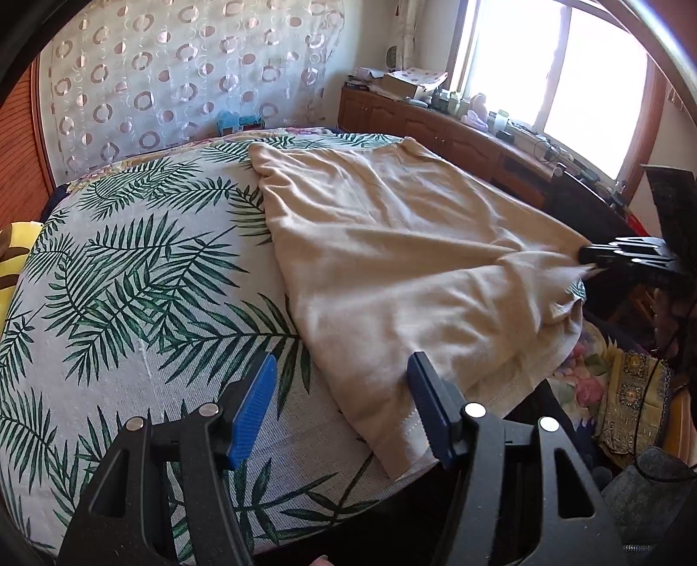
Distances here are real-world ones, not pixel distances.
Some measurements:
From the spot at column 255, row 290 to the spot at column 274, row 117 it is 205 centimeters.
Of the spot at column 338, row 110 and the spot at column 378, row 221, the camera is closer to the spot at column 378, row 221.
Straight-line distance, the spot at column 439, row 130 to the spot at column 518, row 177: 55 centimeters.
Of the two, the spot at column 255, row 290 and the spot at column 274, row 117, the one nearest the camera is the spot at column 255, row 290.
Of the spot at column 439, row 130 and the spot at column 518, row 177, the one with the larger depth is the spot at column 439, row 130.
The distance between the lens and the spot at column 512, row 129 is 115 centimeters.
